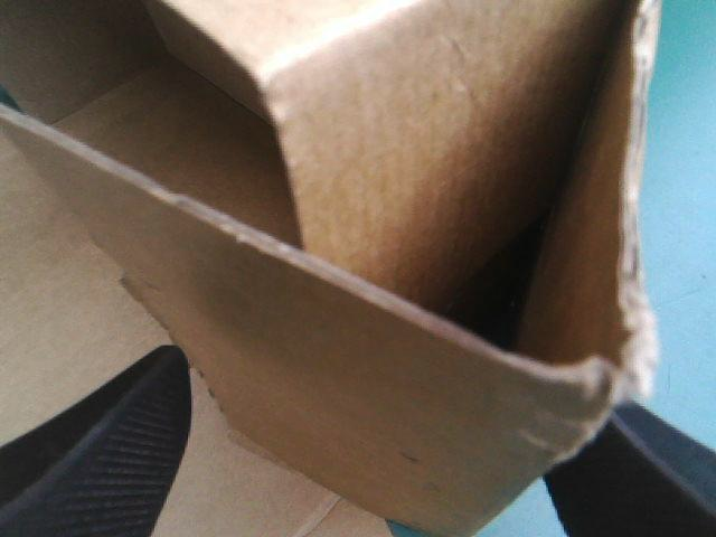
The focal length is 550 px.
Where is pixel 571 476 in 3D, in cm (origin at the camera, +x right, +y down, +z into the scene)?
(4.0, 4.3, 10.3)

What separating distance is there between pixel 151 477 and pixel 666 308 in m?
0.230

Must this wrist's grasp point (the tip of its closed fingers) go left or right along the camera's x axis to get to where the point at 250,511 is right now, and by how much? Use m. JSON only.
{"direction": "left", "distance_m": 0.042}

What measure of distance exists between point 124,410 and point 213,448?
15.0 cm

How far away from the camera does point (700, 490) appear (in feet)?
0.232

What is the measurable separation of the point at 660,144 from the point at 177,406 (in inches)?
11.38

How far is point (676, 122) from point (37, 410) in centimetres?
35.3

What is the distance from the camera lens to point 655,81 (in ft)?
1.081

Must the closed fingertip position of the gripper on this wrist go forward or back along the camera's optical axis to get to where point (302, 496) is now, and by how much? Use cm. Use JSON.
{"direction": "forward", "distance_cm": 9.4}

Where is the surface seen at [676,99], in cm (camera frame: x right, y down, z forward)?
(18.3, -8.3, 32.0)

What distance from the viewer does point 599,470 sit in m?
0.093

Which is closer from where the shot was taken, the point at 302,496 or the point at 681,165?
the point at 302,496

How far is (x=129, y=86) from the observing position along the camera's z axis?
356 millimetres

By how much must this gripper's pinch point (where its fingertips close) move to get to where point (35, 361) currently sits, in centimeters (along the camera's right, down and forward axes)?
(-15.0, 2.3, 13.5)

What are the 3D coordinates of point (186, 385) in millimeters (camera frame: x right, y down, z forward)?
(-36, 31, 119)

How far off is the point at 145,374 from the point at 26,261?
9.06 inches

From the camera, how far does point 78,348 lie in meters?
0.260

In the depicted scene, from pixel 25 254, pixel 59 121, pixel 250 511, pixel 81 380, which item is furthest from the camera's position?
pixel 59 121

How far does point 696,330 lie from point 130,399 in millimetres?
239

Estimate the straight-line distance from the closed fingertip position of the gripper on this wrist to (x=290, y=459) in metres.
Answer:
0.104

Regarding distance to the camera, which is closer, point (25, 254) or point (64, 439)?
point (64, 439)

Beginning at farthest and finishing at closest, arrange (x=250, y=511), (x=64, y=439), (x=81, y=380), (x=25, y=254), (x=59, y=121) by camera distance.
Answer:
(x=59, y=121), (x=25, y=254), (x=81, y=380), (x=250, y=511), (x=64, y=439)

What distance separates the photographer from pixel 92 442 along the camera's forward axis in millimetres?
81

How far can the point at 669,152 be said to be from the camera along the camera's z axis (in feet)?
0.980

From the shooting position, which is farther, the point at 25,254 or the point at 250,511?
the point at 25,254

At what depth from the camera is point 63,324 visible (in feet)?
0.877

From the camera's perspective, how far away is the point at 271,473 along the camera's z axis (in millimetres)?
222
